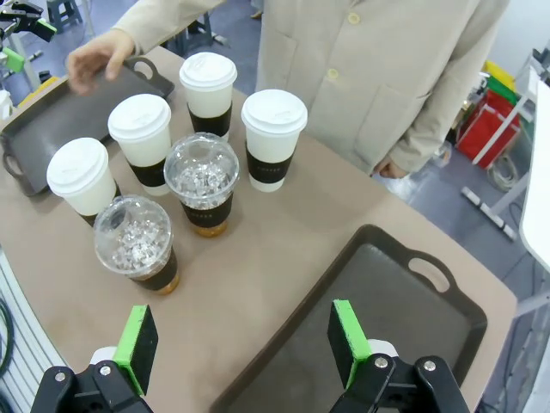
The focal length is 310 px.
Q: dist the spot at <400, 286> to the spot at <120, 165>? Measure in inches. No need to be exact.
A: 21 inches
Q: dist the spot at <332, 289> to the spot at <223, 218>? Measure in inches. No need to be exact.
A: 8 inches
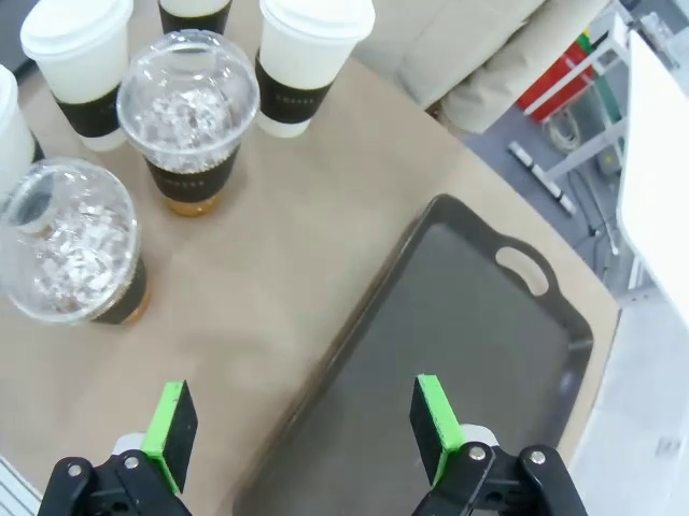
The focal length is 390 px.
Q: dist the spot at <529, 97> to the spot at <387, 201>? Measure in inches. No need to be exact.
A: 83 inches
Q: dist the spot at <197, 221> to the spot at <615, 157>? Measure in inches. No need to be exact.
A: 107 inches
